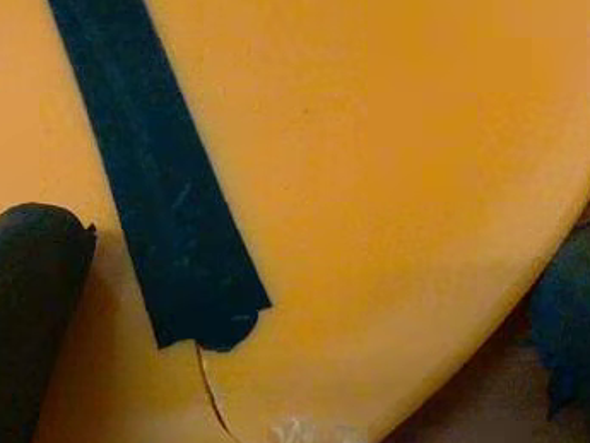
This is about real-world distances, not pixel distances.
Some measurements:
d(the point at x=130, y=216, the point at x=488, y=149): 0.056 meters.
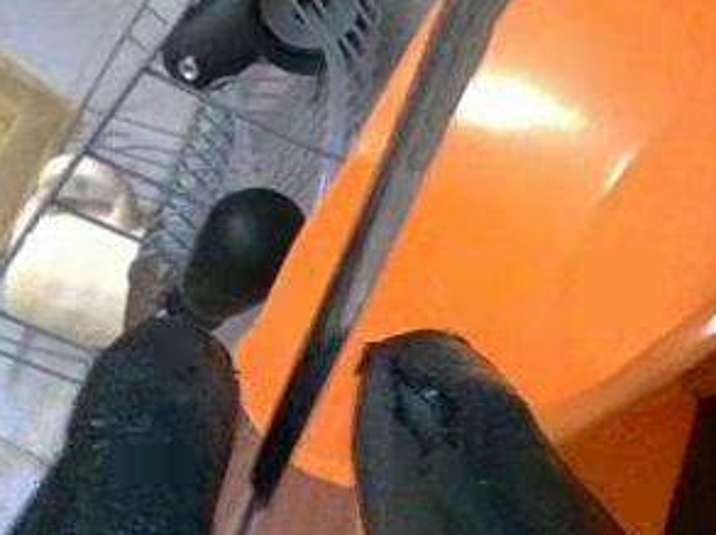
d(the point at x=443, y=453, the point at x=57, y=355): 0.514 meters.
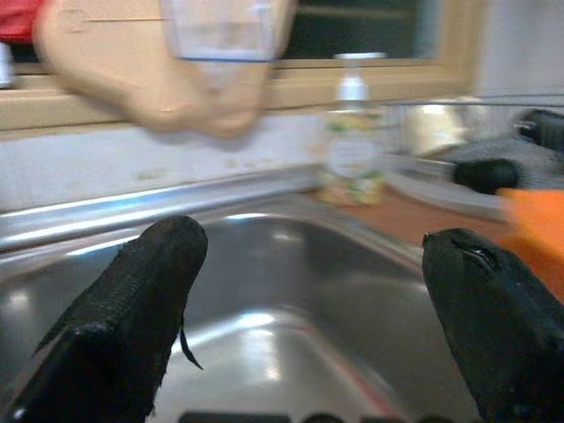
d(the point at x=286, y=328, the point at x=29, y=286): 0.275 meters.
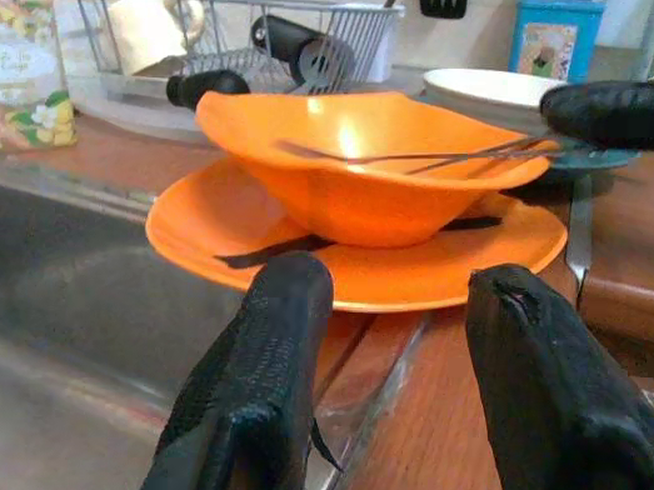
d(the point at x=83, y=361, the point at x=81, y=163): 0.155 meters.
